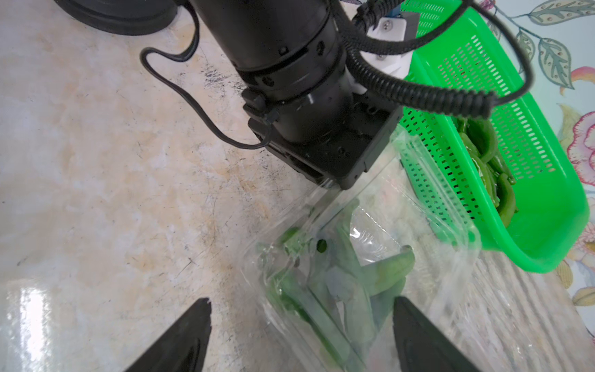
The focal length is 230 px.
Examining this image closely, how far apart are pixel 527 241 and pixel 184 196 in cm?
40.0

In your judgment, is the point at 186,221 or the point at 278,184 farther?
the point at 278,184

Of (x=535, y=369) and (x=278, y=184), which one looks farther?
(x=535, y=369)

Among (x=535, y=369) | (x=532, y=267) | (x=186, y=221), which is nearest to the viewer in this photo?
(x=186, y=221)

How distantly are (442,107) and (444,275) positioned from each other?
0.291 m

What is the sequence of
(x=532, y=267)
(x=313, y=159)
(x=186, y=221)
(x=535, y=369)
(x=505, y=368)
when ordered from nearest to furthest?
(x=313, y=159) → (x=186, y=221) → (x=532, y=267) → (x=505, y=368) → (x=535, y=369)

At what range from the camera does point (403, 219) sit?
30.8 cm

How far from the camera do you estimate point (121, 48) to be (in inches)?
9.02

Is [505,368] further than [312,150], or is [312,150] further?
[505,368]

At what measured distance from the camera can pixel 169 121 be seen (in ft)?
0.738

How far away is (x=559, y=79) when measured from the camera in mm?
368

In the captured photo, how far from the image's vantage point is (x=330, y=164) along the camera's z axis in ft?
0.455

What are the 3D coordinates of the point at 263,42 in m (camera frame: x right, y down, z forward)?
(-0.015, -0.057, 0.098)

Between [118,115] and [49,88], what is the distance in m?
0.052

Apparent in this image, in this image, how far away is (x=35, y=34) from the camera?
0.203 meters

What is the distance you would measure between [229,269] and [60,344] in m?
0.111

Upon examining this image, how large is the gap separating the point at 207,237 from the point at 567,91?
573 millimetres

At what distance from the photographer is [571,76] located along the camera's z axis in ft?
1.170

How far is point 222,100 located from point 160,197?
11.7 centimetres

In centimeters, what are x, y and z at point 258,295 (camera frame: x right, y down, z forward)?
(-3.4, 9.1, 20.4)

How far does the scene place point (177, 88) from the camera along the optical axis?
23.3 centimetres

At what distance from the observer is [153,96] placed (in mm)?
227

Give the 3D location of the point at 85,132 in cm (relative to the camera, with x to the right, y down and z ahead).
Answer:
(-17.7, -4.1, 19.4)
